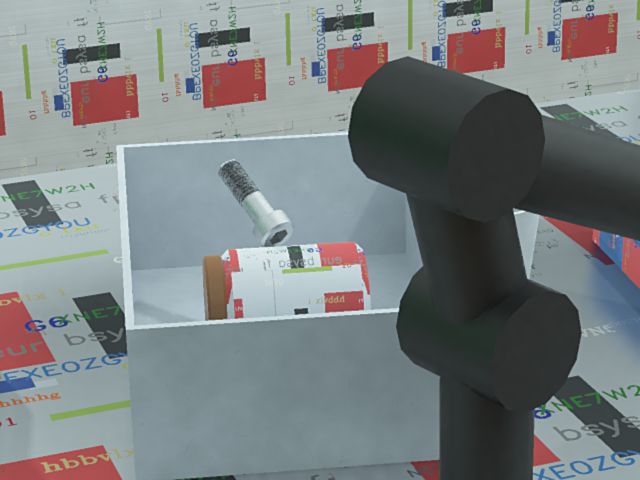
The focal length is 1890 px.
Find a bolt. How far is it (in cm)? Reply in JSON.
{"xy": [256, 206], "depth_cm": 152.7}
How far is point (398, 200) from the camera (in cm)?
169.5
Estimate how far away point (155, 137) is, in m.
2.18
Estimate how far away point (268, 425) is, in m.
1.34
